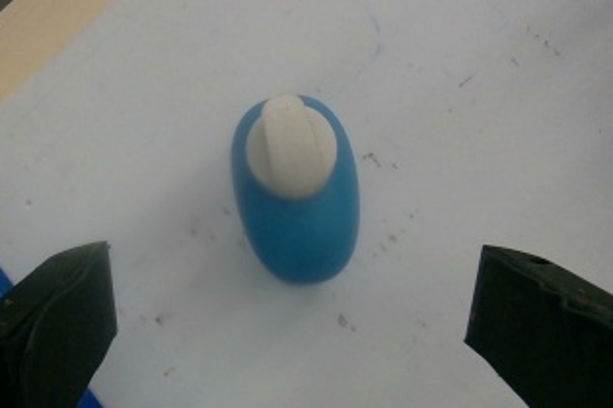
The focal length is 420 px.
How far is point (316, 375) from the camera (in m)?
0.322
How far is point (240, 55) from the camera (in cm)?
36.0
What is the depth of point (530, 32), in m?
0.334
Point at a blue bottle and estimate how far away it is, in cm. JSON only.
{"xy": [294, 168], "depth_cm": 14.7}
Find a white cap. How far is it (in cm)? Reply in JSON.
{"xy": [290, 138], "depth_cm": 14.5}
